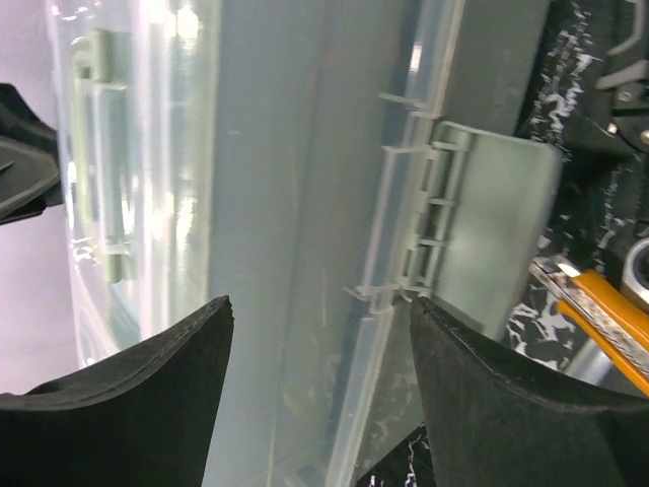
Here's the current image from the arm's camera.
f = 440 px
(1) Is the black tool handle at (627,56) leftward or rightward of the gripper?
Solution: Right.
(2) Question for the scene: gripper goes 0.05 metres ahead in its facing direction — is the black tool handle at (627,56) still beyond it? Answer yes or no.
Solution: Yes.
